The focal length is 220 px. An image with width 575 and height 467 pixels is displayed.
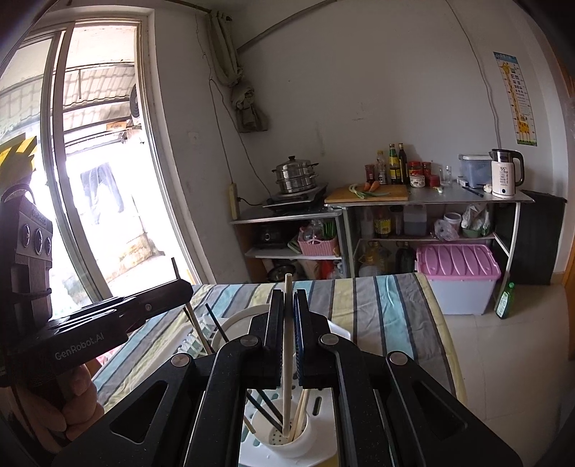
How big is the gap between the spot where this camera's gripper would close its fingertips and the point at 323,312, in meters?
0.344

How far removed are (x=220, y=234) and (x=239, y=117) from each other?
0.897m

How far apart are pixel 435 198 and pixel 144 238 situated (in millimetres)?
3972

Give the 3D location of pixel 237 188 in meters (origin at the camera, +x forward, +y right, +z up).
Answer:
(1.438, -0.325, 0.355)

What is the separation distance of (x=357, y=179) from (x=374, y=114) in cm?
46.9

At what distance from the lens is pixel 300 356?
7.5 centimetres

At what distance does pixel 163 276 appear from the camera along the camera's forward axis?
2.511m

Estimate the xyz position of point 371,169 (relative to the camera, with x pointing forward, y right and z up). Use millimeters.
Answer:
(1317, 556, 468)

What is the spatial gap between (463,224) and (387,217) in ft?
1.711

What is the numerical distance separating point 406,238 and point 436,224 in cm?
22.4

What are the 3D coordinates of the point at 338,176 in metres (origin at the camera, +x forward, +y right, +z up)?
(1.470, 0.366, 0.448)

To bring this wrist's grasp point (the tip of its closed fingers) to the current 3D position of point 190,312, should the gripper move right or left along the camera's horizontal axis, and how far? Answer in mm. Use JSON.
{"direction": "left", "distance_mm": 72}

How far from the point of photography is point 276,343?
3.08 inches

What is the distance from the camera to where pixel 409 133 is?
1.126 metres

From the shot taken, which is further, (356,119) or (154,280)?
(154,280)

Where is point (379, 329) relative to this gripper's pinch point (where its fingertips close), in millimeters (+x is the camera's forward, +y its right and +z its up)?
(231, 172, -126)

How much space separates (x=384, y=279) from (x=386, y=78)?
1.329m

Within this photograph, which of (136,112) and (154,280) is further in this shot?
(154,280)

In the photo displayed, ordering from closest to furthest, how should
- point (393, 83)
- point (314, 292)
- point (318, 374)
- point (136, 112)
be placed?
point (318, 374) → point (314, 292) → point (393, 83) → point (136, 112)

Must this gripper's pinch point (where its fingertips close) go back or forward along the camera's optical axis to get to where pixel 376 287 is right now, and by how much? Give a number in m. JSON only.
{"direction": "forward", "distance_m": 0.339}

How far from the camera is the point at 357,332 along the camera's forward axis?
14.56 inches

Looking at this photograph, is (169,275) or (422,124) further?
(169,275)

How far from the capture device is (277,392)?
28.2 centimetres

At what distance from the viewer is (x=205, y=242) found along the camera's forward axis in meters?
1.267

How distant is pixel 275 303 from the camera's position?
0.104m

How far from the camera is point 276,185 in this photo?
170.6 centimetres

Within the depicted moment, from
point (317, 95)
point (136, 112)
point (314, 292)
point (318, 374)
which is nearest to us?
point (318, 374)
